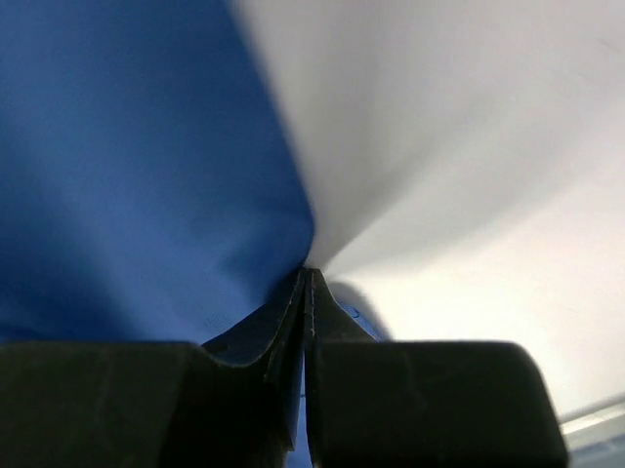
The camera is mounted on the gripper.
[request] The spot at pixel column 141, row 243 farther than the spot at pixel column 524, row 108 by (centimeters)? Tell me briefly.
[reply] 2.3 centimeters behind.
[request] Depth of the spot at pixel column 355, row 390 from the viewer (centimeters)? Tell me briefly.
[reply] It's roughly 3.1 centimeters from the lens.
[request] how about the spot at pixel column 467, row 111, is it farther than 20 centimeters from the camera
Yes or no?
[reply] no
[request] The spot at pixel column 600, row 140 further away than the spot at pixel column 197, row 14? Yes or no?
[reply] yes
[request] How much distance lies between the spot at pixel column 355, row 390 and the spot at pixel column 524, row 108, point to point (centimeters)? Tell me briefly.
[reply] Just about 10.6 centimeters.
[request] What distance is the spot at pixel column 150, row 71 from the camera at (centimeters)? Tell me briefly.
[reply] Looks like 9.3 centimeters.
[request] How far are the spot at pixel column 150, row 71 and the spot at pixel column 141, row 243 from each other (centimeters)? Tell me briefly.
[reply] Around 6.1 centimeters, point to point.
